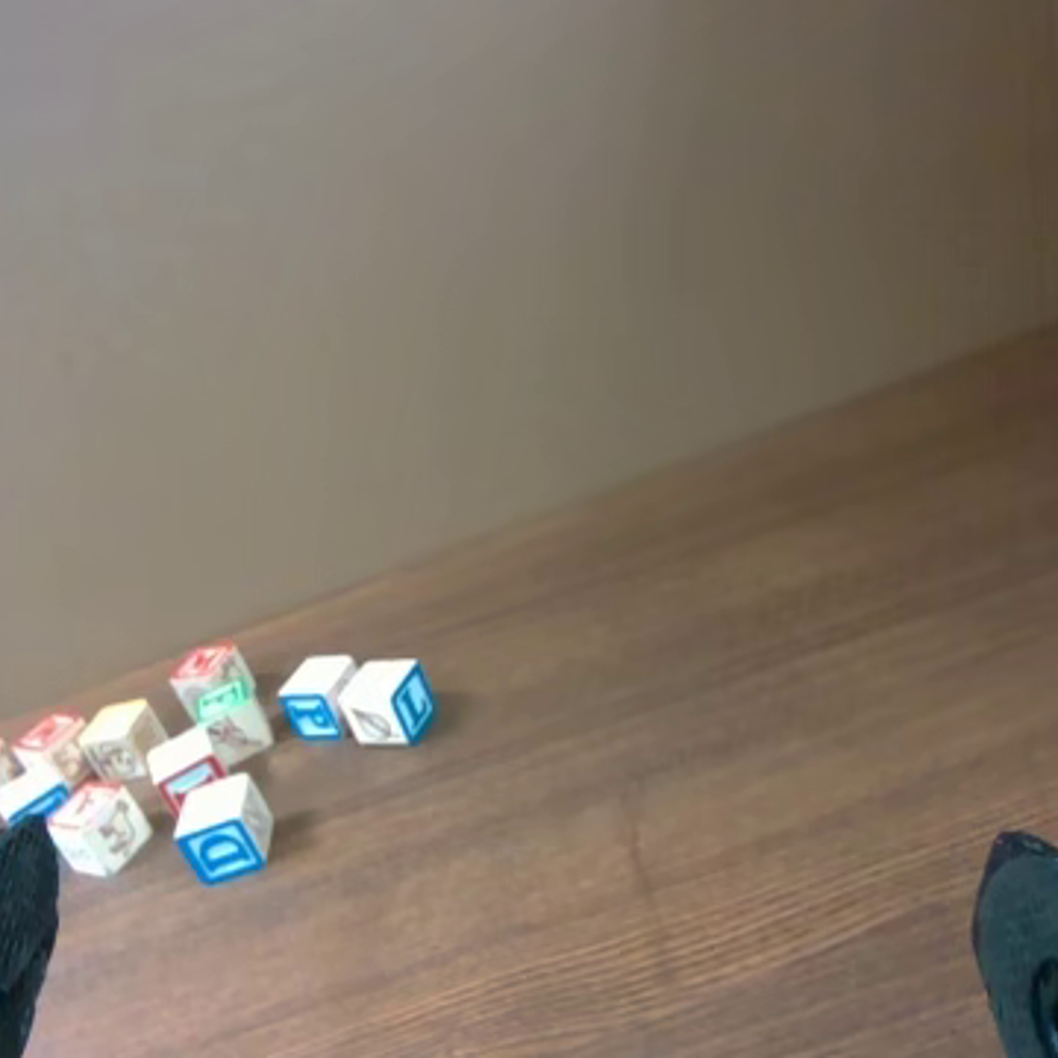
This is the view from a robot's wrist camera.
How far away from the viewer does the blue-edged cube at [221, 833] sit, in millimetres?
approx. 402 millimetres
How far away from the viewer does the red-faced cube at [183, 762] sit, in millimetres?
approx. 451 millimetres
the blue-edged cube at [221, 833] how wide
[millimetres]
approx. 39 millimetres
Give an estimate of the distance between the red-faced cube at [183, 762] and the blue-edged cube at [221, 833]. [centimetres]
approx. 6.2 centimetres
